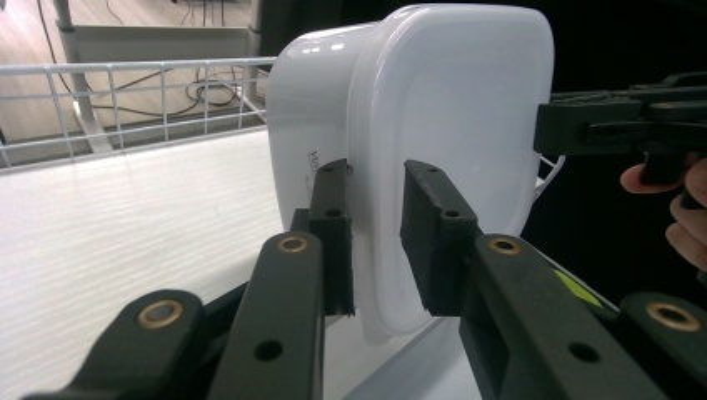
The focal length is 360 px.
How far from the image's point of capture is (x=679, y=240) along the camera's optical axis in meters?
0.203

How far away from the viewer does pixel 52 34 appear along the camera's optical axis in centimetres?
182.2

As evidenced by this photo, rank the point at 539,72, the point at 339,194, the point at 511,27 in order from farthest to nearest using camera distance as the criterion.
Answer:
the point at 539,72 > the point at 511,27 > the point at 339,194

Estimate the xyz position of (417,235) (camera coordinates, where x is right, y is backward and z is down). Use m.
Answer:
(0.016, -0.092, 0.009)

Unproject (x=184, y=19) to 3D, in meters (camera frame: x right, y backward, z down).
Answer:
(-1.066, -2.261, -1.141)

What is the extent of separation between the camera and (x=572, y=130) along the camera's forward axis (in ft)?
0.585

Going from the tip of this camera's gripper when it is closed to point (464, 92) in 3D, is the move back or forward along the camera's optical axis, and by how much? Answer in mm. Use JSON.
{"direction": "forward", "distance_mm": 46}

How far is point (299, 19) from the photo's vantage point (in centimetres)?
159.7

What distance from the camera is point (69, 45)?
1.280 meters

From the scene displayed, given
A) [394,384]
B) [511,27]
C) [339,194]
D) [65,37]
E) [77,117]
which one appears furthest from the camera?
[77,117]

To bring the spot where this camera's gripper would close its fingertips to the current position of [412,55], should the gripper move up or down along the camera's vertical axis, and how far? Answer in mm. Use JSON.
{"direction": "up", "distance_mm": 50}

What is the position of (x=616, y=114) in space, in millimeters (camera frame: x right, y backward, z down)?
(125, -171, -41)

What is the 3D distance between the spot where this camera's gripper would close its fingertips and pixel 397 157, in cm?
2.2

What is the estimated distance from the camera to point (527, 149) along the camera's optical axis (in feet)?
0.642

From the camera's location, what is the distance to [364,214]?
0.400 feet

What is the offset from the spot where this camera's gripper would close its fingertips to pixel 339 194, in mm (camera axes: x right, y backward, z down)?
(-14, 19, -4)

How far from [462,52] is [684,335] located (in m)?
0.119

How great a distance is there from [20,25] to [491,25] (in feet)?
8.601

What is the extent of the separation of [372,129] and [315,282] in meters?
0.065

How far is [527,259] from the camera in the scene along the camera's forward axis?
7.0 cm

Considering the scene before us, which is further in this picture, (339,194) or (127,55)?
(127,55)

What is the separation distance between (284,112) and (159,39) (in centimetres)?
152.3

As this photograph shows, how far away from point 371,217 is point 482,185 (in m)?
0.092

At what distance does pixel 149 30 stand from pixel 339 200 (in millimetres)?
1617

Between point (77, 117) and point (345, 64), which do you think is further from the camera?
point (77, 117)

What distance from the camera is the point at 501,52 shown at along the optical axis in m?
0.158

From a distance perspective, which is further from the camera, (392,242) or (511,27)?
(511,27)
